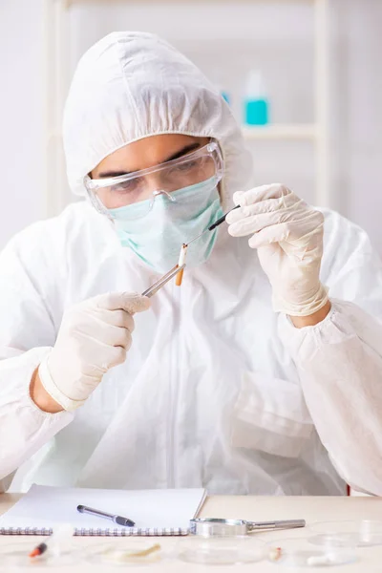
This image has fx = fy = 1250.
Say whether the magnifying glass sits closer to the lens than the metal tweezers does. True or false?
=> true
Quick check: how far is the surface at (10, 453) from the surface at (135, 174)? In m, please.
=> 0.37
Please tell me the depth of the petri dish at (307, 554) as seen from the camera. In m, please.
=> 1.17
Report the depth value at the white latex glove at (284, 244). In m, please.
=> 1.44
